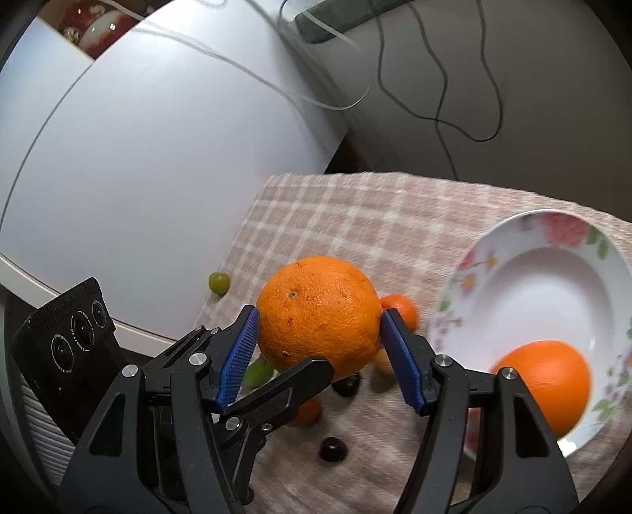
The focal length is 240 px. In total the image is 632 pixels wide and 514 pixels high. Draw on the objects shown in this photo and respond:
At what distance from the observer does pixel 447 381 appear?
0.206 ft

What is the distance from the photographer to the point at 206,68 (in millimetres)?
297

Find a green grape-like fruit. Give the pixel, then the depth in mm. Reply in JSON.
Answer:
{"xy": [218, 283], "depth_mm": 331}

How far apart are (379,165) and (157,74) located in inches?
23.59

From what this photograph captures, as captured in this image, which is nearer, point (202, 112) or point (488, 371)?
point (488, 371)

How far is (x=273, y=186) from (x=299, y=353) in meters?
0.324

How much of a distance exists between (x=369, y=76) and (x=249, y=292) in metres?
0.452

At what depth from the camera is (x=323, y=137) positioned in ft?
1.724

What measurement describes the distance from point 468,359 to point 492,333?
0.028 meters

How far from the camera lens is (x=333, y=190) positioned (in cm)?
30.2

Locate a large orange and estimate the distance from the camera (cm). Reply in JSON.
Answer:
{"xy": [320, 312], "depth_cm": 10.8}

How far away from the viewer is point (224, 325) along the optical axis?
12.08 inches

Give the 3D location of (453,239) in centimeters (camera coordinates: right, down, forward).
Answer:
(11.9, -1.0, 19.1)

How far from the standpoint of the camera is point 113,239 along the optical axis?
266 mm

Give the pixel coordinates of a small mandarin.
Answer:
[401,310]

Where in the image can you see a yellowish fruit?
[381, 360]

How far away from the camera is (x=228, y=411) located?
0.261 ft

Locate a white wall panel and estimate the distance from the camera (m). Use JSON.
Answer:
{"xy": [158, 158], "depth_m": 0.294}

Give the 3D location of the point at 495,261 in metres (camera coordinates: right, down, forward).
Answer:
(0.127, 0.008, 0.140)

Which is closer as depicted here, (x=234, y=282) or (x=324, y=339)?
(x=324, y=339)

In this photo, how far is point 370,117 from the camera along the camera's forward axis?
1.655 ft

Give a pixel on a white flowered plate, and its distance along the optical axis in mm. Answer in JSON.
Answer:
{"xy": [525, 285], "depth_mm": 130}

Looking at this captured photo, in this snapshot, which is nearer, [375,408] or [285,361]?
[285,361]
